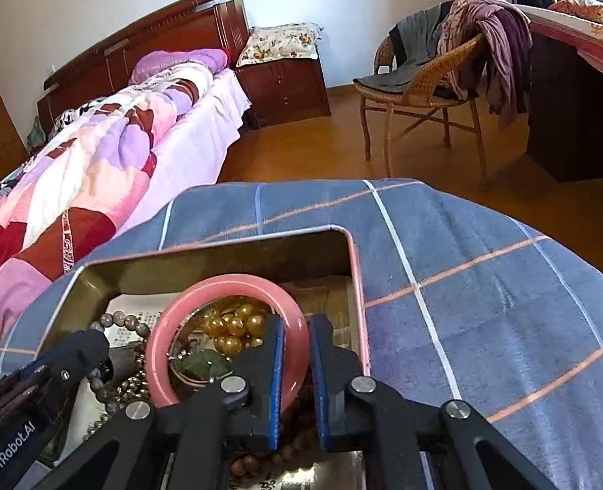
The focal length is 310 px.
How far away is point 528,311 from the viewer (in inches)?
5.33

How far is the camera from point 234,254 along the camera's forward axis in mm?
177

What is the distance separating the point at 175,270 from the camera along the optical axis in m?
0.192

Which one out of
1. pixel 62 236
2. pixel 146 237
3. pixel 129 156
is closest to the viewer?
pixel 146 237

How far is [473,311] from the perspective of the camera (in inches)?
5.85

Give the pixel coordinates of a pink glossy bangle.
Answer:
[200,299]

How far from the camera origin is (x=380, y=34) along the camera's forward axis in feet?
5.831

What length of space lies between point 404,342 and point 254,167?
1.535 metres

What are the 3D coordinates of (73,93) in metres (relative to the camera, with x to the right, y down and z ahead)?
(-1.853, -1.240, 1.804)

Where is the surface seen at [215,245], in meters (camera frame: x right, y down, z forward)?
(-0.049, 0.000, 0.173)

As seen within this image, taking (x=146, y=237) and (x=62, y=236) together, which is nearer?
(x=146, y=237)

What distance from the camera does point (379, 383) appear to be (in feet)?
0.259

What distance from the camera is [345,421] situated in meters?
0.070

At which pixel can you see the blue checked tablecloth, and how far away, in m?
(517, 299), 0.142 m

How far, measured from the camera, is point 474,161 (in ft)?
4.043

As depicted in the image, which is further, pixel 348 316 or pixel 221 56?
pixel 221 56

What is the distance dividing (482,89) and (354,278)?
1.104m

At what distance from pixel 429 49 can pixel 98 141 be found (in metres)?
1.204

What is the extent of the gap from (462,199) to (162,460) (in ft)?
0.755
